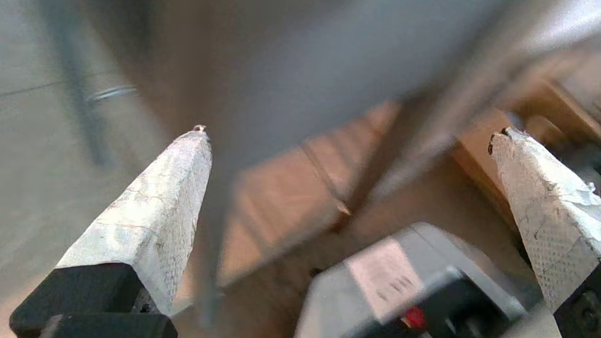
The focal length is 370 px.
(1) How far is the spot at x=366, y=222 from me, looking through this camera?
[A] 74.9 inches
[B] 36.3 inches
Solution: B
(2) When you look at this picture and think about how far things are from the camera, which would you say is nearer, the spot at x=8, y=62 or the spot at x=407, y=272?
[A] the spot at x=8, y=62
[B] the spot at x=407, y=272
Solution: B
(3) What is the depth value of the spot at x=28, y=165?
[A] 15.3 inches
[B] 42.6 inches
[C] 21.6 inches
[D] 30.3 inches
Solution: D
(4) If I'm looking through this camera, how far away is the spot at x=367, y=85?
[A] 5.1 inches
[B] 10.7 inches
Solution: B
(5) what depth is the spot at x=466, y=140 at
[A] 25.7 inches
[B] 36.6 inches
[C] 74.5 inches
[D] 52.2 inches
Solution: B
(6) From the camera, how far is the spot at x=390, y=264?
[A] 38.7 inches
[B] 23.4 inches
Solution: B
